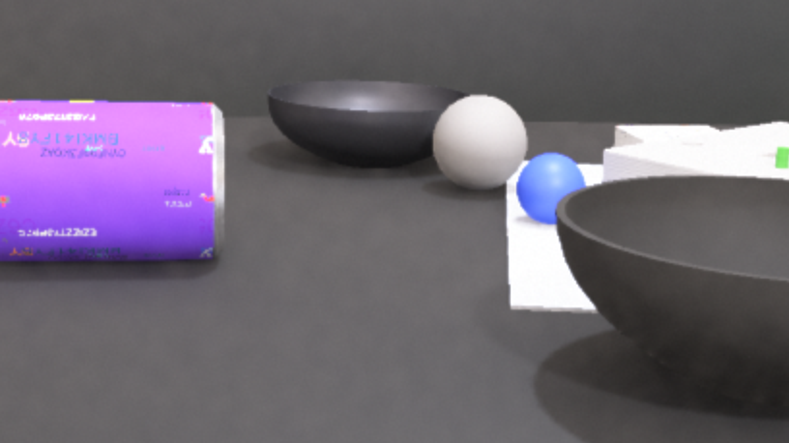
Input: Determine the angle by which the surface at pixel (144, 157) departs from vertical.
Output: 29°
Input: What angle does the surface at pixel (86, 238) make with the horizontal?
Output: 56°
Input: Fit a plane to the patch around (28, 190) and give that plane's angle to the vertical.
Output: 5°
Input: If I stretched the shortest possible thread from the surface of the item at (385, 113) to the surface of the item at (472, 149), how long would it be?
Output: 1.4 centimetres
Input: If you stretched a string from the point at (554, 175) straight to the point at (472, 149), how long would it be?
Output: 8.2 centimetres
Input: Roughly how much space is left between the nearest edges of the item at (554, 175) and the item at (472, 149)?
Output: 4.3 centimetres
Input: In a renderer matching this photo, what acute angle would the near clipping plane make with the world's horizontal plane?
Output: 77°
